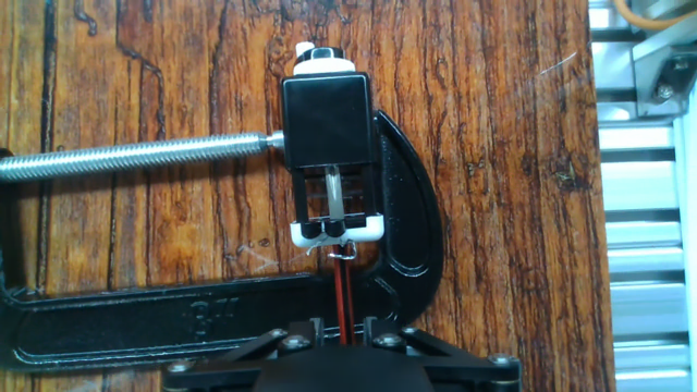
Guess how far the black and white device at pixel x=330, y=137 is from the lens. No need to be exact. 23 cm
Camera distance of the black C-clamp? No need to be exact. 29 cm
